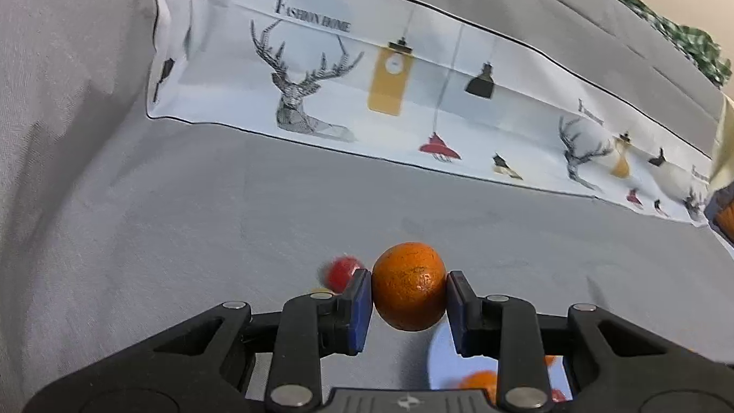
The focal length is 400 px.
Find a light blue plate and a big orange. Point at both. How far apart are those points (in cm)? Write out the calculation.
Light blue plate: at (448, 368), depth ≈ 29.5 cm
Big orange: at (409, 276), depth ≈ 14.3 cm
Gap in the image plane ≈ 11.9 cm
Depth gap = 29.5 - 14.3 = 15.2 cm
Total distance = √(gap in the image plane² + depth gap²) = √(11.9² + 15.2²) = 19.3 cm
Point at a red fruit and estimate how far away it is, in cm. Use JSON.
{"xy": [335, 271], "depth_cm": 33.1}
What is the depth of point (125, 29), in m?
0.277
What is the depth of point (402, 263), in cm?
14.6
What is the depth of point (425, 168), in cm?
61.5
